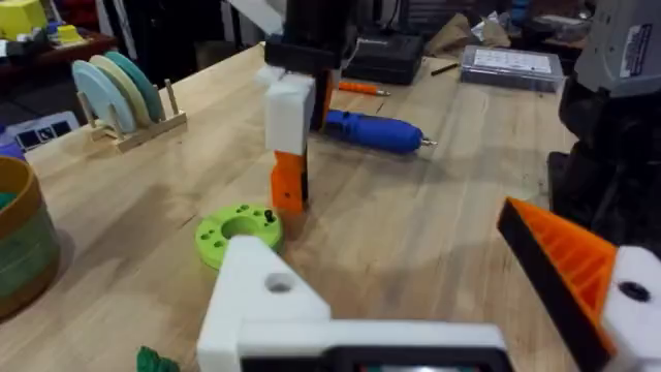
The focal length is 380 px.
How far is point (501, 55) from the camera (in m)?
0.850
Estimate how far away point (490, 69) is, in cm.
77.1
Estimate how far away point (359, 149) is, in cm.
56.7
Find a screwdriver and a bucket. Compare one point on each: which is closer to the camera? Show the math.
Screwdriver: at (382, 133), depth: about 53.8 cm
Bucket: at (28, 237), depth: about 31.6 cm
Comparison: 31.6 < 53.8
Closer to the camera: bucket
